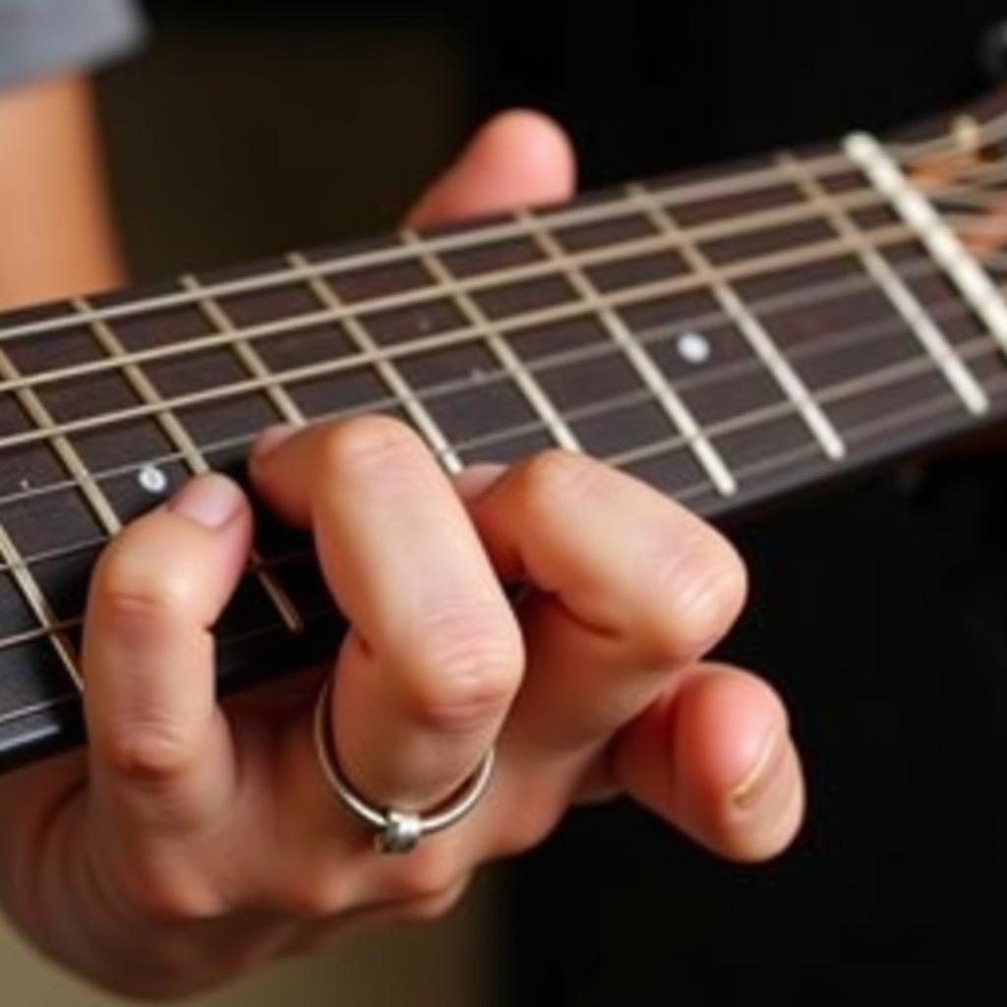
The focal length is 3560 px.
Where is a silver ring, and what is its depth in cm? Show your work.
Location: (389, 819)
Opposite edges: (316, 750), (454, 823)
Span in the image = √((454 − 316)² + (823 − 750)²) = 156 px
Real span ≈ 1.8 cm
Distance = focal length × real span ÷ span in the image = 3560 × 1.8 ÷ 156 = 41.1 cm
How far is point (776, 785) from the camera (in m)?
0.453
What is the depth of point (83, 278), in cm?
62.1
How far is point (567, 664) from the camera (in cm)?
42.3
